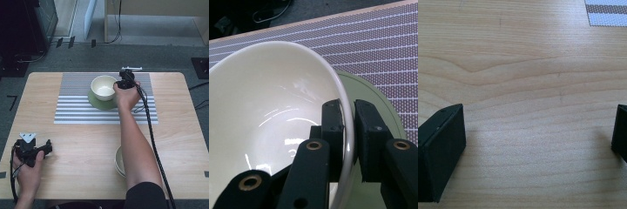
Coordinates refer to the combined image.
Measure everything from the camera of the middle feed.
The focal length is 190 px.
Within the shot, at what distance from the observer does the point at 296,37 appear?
230 mm

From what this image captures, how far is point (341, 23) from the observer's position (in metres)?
0.207

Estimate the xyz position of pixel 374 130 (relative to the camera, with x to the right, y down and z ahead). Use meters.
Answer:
(0.023, 0.010, 0.070)

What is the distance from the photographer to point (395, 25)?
17.6cm

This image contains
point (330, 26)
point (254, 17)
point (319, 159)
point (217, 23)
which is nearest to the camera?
point (319, 159)

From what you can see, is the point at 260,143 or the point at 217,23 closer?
the point at 260,143

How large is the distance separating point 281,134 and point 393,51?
0.409 feet

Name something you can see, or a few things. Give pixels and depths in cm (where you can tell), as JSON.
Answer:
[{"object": "green plate", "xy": [373, 99]}, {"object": "bowl", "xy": [246, 130], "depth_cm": 17.1}]

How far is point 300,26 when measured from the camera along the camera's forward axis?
234 mm

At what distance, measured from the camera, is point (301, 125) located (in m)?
0.163

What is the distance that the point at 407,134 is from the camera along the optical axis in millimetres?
137

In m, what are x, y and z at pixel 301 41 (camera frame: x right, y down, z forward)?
(-0.013, -0.074, 0.224)

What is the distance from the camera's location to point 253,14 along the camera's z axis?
149.6cm

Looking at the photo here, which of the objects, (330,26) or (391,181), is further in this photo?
(330,26)

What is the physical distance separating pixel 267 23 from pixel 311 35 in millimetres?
1351

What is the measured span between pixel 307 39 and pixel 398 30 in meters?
0.099

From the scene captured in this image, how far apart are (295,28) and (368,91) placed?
0.133 metres

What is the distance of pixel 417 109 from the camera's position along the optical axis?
0.140 meters
